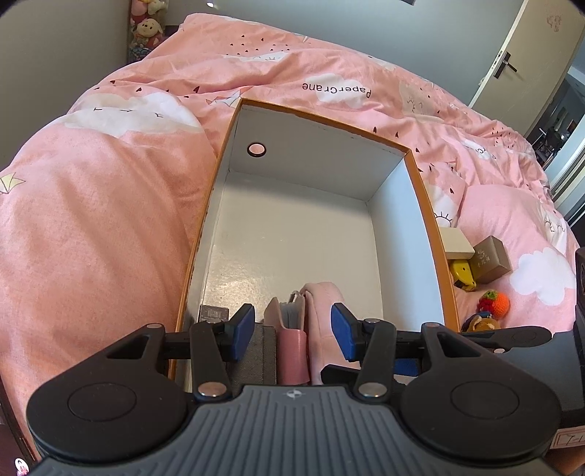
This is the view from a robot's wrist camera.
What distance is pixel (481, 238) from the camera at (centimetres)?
Roughly 41.6 cm.
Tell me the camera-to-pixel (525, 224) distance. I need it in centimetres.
Estimated at 38.0 cm.
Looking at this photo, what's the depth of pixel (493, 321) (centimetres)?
Estimated at 29.5 cm.
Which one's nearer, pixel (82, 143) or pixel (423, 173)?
Pixel (82, 143), by the look of it.
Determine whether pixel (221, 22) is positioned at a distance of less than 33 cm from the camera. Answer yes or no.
no
